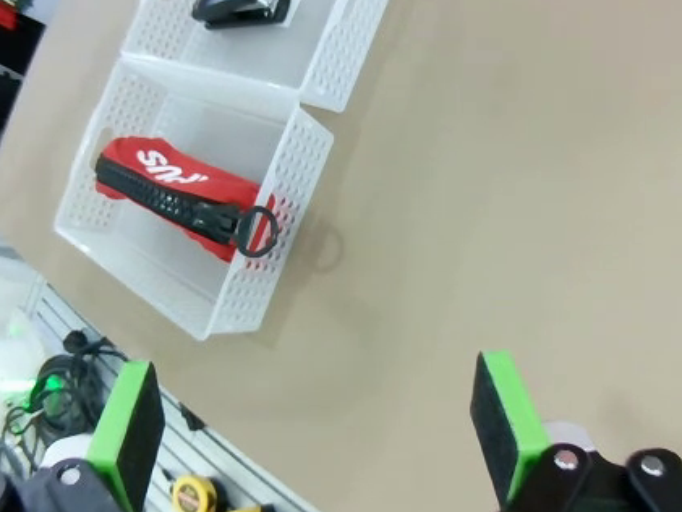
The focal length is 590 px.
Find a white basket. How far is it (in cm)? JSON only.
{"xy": [157, 256], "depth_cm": 62.8}
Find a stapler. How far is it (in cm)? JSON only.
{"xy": [234, 5], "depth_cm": 58.8}
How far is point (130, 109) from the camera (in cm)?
66.0
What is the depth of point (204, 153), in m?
0.618
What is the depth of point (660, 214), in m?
0.351
